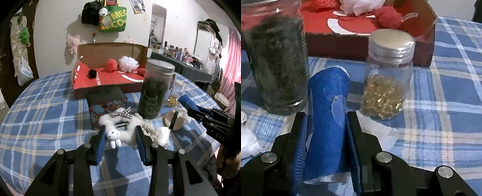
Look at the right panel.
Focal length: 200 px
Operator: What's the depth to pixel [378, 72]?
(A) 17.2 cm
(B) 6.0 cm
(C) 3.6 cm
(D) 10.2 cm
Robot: (A)
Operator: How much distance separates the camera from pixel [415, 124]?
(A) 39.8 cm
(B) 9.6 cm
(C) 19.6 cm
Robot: (C)
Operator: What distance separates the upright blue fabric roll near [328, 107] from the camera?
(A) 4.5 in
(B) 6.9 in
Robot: (A)
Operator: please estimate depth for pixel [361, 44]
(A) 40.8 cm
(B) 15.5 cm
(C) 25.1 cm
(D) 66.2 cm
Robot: (C)
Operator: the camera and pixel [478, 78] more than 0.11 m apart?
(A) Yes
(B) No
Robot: (A)
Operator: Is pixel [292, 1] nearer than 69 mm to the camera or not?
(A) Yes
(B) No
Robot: (B)
